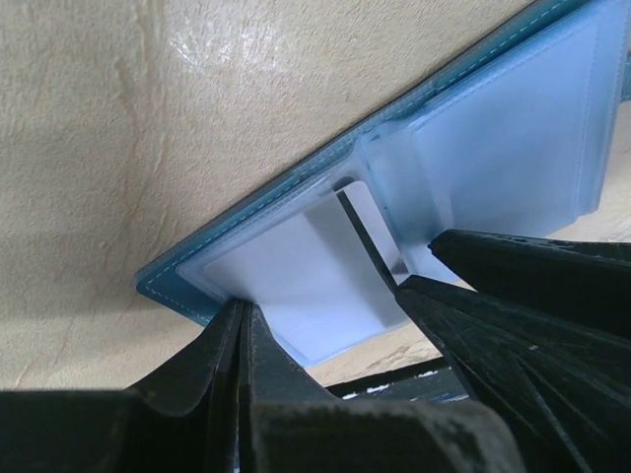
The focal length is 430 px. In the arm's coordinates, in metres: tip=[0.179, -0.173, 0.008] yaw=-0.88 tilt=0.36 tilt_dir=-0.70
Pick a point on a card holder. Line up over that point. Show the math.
Card holder: pixel (477, 157)
Spot straight below the gripper: (236, 296)
Error right in the picture ≈ 0.080 m
Error up in the picture ≈ 0.045 m
Picture right, in the arm's axes = (cos(yaw), sin(yaw)) = (cos(-0.88), sin(-0.88)) = (0.637, -0.771)
Picture up, in the arm's axes = (-sin(yaw), cos(yaw)) = (0.771, 0.637)
Move = error right × picture right + error up × picture up = 0.080 × (0.637, -0.771) + 0.045 × (0.771, 0.637) = (0.086, -0.033) m
Target = tip + move = (0.179, -0.173) + (0.086, -0.033) = (0.265, -0.206) m
Distance to move = √(0.086² + (-0.033)²) = 0.092 m
Lined up already (within 0.02 m)? 0.092 ≥ 0.02, so no
